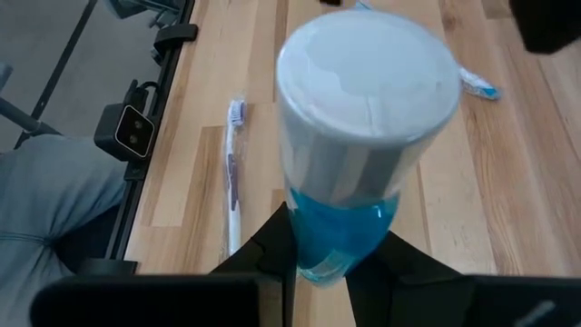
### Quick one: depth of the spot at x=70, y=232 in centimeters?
66 centimetres

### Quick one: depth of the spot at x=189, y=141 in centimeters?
32 centimetres

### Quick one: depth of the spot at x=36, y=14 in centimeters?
201 centimetres

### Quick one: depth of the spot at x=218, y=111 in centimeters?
33 centimetres

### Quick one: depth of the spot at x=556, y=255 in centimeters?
21 centimetres

